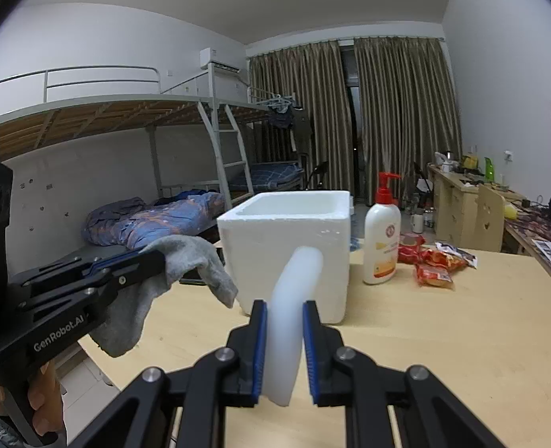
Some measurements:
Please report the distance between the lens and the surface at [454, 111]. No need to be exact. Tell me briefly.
Looks like 8ft.
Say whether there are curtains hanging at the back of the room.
Yes, there are.
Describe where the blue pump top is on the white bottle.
The pump on top of the white bottle is red, not blue.
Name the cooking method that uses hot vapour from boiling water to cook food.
Steaming
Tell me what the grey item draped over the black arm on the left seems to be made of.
It seems to be made of soft fabric.
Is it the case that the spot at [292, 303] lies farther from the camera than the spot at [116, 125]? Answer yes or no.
No
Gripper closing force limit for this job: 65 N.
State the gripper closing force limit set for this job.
65 N
